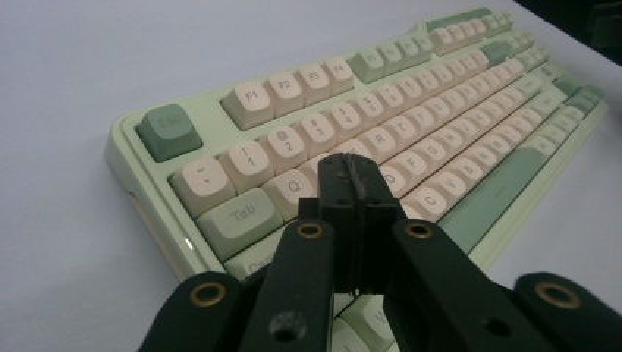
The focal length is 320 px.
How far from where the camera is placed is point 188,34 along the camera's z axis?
21.7cm

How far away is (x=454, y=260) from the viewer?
64 mm

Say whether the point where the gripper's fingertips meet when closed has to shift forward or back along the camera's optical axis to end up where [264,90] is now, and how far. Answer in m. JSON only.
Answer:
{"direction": "forward", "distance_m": 0.039}

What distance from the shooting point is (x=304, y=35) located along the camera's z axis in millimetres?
256

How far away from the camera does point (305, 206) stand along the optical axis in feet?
0.31

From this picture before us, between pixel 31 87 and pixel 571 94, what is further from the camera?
pixel 571 94

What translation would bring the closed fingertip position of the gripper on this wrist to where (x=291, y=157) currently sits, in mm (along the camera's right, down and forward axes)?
(-18, -10, 22)

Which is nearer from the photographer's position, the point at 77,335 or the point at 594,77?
the point at 77,335

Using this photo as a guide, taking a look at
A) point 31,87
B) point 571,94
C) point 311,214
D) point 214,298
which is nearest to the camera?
point 214,298

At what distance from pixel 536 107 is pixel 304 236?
9.15 inches

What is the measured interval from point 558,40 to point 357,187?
1.594 feet

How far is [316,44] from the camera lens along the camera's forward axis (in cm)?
25.3

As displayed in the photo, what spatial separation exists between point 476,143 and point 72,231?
0.21 meters

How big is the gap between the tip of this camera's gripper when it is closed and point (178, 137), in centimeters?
6.3

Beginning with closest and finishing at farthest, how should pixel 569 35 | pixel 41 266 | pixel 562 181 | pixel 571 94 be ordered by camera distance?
1. pixel 41 266
2. pixel 562 181
3. pixel 571 94
4. pixel 569 35

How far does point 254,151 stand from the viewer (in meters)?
0.13

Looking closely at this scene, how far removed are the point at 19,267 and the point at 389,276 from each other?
130 millimetres

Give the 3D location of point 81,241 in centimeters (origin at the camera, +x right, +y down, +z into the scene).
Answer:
(-9.1, 2.6, 12.5)

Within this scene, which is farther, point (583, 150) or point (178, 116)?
point (583, 150)

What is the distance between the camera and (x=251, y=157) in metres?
0.12

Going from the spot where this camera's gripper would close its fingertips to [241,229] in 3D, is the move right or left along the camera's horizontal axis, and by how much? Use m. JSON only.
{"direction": "left", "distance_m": 0.034}

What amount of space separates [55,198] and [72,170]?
0.01 metres

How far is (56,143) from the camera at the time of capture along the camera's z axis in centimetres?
14.6

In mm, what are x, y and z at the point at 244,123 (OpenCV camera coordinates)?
(-29, -23, 140)

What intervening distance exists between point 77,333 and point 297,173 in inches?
3.73

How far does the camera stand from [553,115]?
0.23 meters

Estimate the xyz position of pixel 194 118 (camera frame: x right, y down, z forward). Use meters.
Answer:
(-0.050, -0.025, 0.137)
